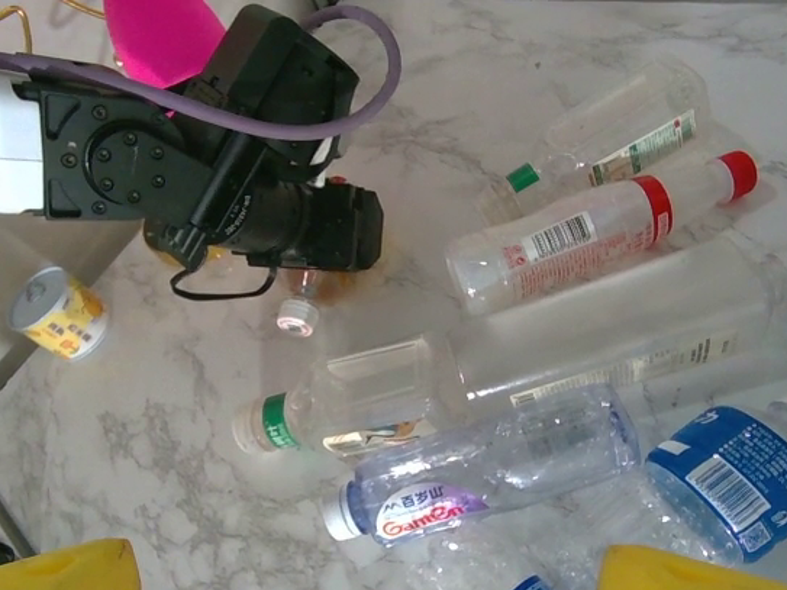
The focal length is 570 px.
(1) Guess how far the small yellow can is from the lens.
Solution: 54.4 centimetres.
(2) Set the gripper width for the small yellow can: how wide is it?
Solution: 8.9 centimetres.
